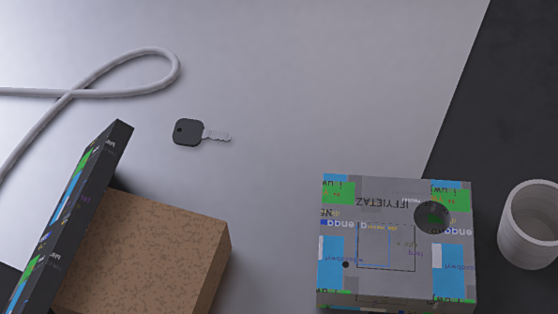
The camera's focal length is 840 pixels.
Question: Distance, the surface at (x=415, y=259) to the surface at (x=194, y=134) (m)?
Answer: 0.20m.

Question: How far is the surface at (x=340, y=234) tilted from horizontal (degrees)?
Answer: 0°.

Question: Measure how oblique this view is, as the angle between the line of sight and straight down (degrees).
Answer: 29°.

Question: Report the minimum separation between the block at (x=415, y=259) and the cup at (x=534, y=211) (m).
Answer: 0.02m.

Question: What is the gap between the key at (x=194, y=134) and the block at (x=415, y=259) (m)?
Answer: 0.08m.

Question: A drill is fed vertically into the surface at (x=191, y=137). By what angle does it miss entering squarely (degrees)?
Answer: 0°.

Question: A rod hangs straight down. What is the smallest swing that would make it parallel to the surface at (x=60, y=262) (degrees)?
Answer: 58°.

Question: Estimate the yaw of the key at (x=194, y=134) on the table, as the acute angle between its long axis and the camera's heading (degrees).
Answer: 76°.

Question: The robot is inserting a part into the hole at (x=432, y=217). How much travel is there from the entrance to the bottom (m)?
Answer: 0.02m.

